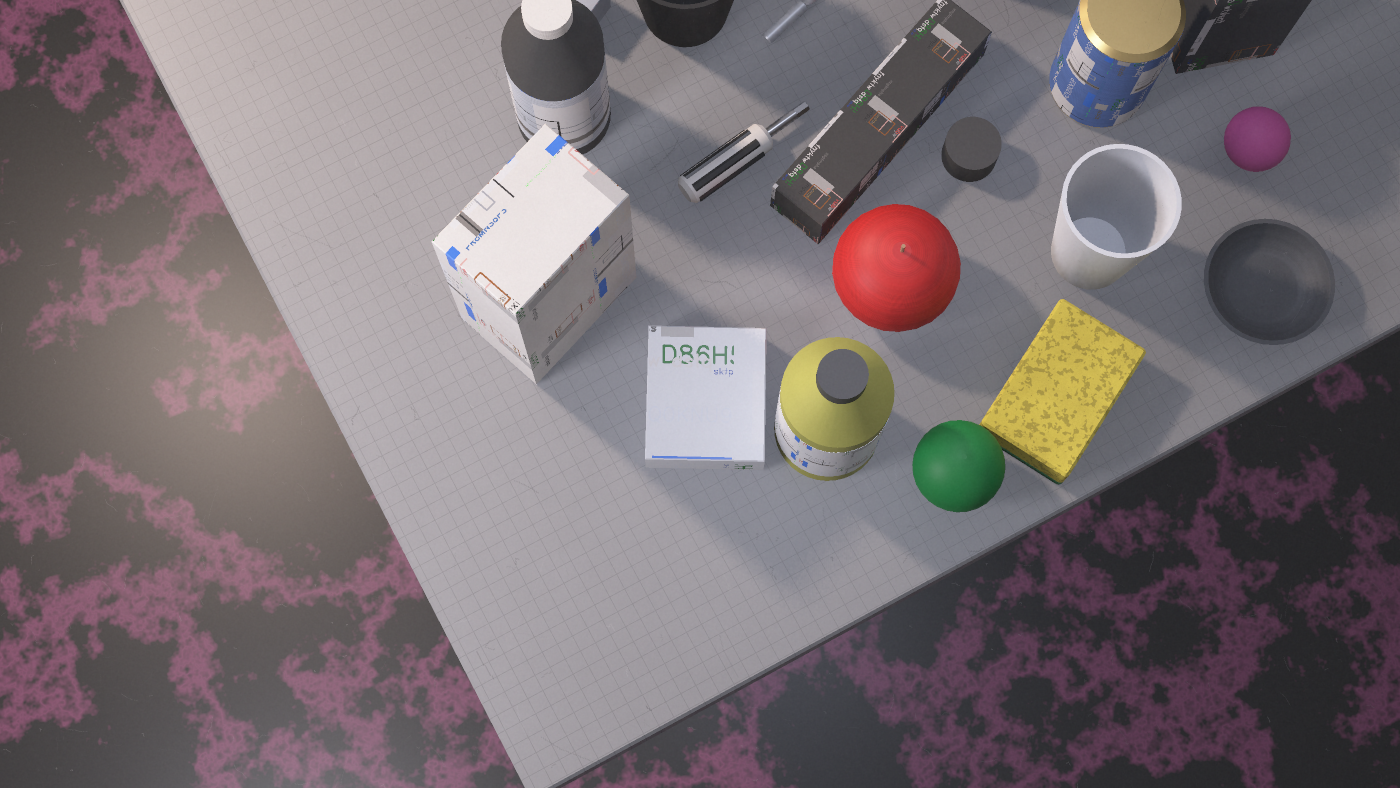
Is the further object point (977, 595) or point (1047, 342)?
point (977, 595)

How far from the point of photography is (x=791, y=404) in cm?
126.9

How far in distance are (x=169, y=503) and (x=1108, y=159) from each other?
120.0cm

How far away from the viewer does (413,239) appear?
1407mm

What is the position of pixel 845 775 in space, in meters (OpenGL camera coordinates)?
(0.145, -0.380, -2.123)

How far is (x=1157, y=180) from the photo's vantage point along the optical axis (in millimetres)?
1322

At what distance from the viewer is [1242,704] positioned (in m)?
2.141

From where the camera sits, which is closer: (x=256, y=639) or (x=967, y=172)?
(x=967, y=172)

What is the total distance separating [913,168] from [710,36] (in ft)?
0.534

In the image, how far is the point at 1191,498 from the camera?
218.9 centimetres

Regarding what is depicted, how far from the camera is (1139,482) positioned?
2.193 m

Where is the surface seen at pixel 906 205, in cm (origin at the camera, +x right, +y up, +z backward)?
(13.1, 12.0, -135.7)

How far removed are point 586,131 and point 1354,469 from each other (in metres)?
1.133

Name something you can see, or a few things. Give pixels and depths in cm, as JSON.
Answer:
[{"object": "box", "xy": [879, 119], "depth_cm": 138.4}, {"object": "cup", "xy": [1113, 214], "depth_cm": 139.4}]

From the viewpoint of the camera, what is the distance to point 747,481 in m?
1.370

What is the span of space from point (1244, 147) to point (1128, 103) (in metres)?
0.081

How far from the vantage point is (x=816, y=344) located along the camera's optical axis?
50.39 inches
